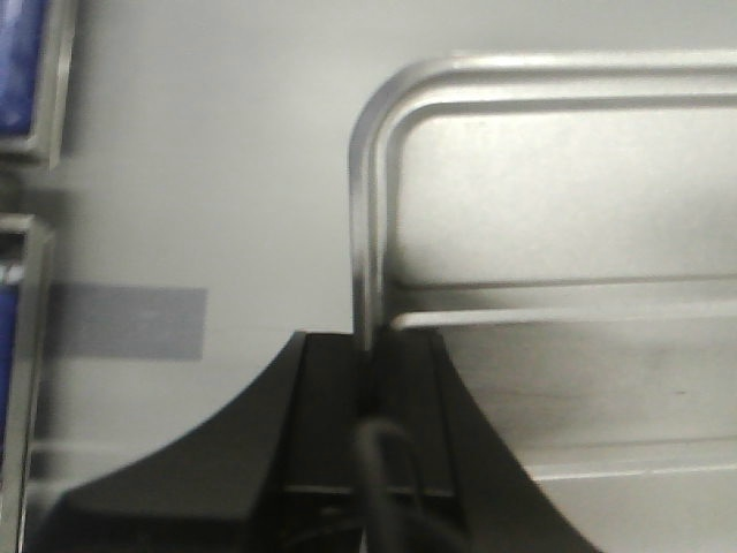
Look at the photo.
[INFO] the point at (559,472) depth estimate: 16.8 cm.
[INFO] camera range to the point at (713,277): 15.1 cm.
[INFO] the point at (614,93)/the point at (342,505) closer to camera: The point at (342,505).
[INFO] the point at (658,365) camera depth: 16.0 cm.
[INFO] measured depth of the point at (691,338): 16.0 cm.
[INFO] true distance the point at (559,472) to the point at (713,277): 7.0 cm.
[INFO] the point at (212,445) range from camera: 7.5 cm.
